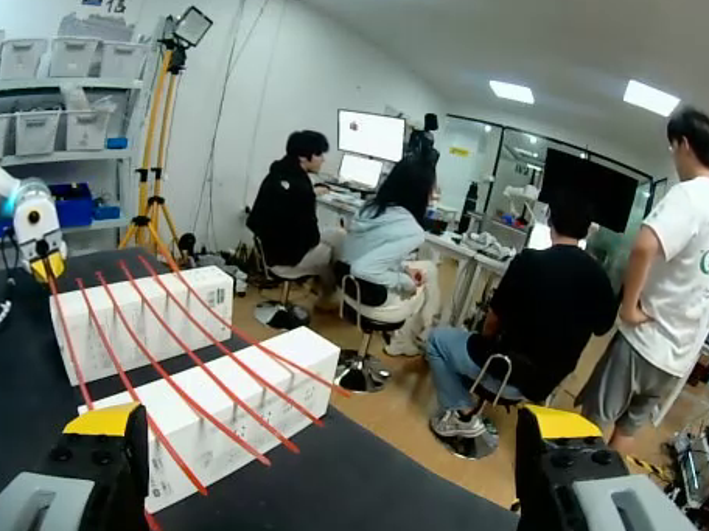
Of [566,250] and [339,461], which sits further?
[566,250]

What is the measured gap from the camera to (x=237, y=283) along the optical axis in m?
2.231

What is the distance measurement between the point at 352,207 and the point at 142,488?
2.159 meters

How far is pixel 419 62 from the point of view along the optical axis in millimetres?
3840

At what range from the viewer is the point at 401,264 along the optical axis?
131.9cm

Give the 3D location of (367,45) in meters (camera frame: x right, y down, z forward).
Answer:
(0.208, -2.750, 3.439)

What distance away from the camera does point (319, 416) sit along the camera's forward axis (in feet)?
1.283

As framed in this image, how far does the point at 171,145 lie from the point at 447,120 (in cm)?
472.8

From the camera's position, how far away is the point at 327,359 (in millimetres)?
349

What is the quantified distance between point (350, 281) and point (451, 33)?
2.955 m

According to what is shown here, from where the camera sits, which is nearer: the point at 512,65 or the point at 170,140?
the point at 170,140

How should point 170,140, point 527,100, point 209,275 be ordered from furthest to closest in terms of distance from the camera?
point 527,100 → point 170,140 → point 209,275

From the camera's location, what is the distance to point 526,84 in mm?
3296

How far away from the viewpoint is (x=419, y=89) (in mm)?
4633

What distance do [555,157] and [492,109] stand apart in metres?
3.992

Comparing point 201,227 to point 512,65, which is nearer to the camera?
point 201,227

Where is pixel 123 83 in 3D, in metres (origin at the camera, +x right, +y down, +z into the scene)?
(-1.280, -1.047, 1.292)

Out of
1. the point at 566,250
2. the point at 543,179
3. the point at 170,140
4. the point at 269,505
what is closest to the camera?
the point at 269,505

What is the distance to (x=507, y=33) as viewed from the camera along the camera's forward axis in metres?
2.216

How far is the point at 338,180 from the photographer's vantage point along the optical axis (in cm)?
262.5

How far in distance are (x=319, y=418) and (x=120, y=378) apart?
0.923ft

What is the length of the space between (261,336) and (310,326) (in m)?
0.361

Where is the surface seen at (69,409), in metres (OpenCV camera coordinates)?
(-0.349, 0.179, 0.259)
